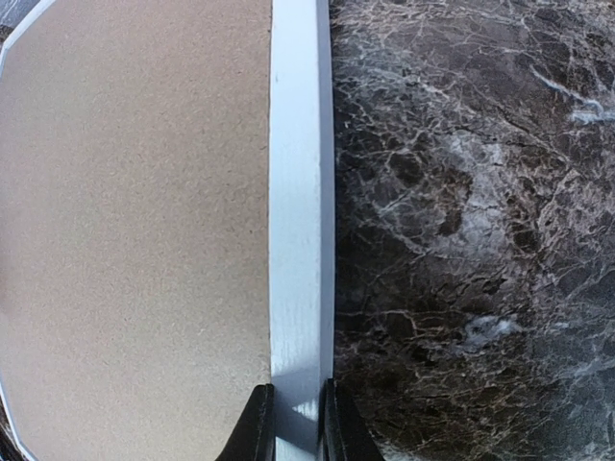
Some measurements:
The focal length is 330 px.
Q: What's the depth of pixel x=47, y=111 in this frame? A rough figure will do.
A: The camera is 0.15 metres from pixel x=47, y=111.
Q: Given pixel x=169, y=194 and pixel x=282, y=301, return the one farther from the camera.
A: My answer is pixel x=169, y=194.
Q: What's the straight distance from pixel x=496, y=333 over to pixel x=209, y=335? A rough figure will do.
A: Roughly 0.09 metres.
